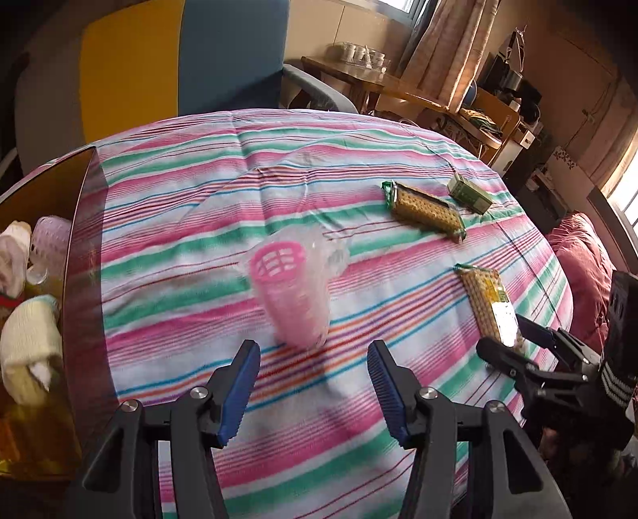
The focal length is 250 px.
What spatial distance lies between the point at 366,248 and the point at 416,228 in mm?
76

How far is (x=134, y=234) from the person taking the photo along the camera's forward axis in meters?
0.162

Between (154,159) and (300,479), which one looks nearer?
(300,479)

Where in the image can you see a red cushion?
[579,276]

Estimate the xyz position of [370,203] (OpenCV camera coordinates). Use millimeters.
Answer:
(54, -60, 252)

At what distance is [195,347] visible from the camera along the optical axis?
0.127m

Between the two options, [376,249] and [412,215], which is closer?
[376,249]

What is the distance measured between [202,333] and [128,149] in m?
0.280

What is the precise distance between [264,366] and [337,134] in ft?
1.086

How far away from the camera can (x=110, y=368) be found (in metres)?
0.100

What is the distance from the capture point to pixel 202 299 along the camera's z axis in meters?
0.148

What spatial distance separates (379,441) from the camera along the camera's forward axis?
0.114 m

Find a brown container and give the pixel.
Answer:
(77, 247)

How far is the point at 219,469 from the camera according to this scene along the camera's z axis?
0.086 meters

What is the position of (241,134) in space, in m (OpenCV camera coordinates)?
(-0.101, -0.167, 0.287)

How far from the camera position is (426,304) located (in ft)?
0.613

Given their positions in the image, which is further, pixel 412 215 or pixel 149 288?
pixel 412 215

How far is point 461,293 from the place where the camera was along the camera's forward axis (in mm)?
204

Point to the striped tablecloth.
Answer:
[199, 224]

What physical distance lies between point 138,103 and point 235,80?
342 millimetres

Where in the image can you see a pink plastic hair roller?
(292,295)
